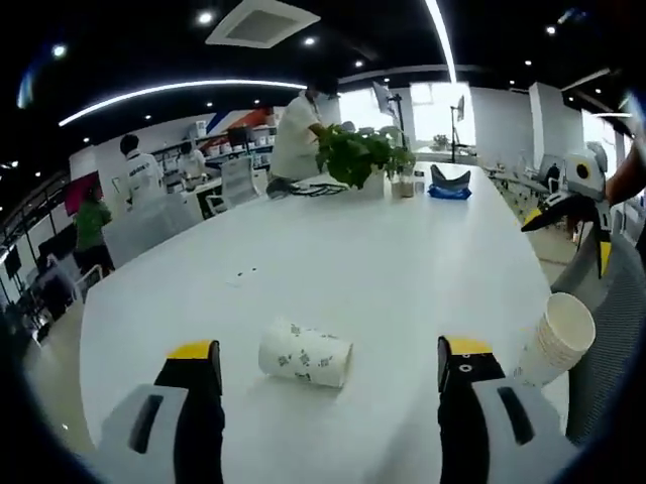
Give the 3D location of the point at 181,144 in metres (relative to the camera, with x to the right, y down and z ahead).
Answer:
(-3.269, -2.170, 3.597)

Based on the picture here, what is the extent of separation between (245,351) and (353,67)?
566.2 centimetres

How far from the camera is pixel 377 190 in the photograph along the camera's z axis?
32.21 inches

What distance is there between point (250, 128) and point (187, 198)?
7.170ft

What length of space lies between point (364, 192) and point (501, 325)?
2.309ft

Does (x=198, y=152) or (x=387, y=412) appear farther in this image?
(x=198, y=152)

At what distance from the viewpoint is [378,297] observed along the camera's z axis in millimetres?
324

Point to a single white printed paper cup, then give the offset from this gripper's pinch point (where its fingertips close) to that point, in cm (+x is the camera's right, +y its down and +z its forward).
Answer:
(305, 355), offset (-1.8, 5.8, 5.8)

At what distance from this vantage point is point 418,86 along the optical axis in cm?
407.1

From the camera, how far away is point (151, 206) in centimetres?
69.3

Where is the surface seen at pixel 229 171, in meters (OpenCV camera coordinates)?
(-1.049, -0.749, 2.043)

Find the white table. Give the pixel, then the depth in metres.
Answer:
(384, 252), 0.445 metres

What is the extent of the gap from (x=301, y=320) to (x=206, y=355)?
23.3cm

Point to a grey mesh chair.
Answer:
[611, 323]

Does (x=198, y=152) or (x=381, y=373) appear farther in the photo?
(x=198, y=152)

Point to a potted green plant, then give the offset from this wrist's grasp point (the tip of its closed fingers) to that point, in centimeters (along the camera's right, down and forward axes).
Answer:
(358,151), offset (11.0, -35.6, 55.2)

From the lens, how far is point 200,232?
29.44 inches

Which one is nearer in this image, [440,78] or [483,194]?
[483,194]

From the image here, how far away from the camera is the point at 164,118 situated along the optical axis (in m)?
3.147

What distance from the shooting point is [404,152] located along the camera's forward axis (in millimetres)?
715

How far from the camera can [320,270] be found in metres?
0.416
